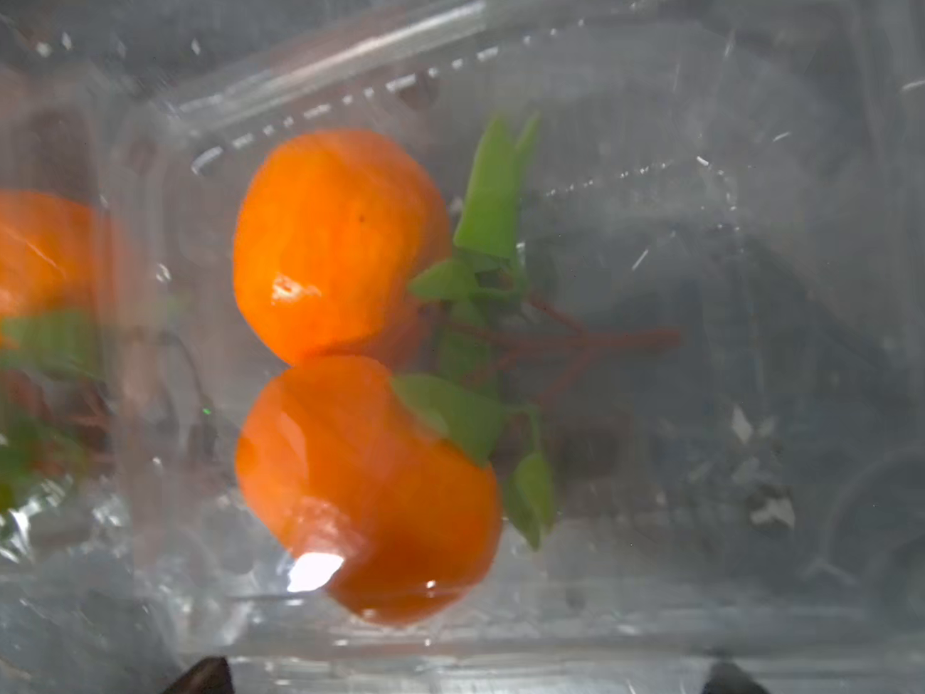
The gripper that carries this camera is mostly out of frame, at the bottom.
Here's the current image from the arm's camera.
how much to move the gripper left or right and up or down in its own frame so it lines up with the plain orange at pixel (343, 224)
3.4 cm to the left, 7.3 cm up
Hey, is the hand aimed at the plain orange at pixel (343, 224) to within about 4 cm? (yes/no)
No
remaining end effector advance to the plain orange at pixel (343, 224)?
6.7 cm
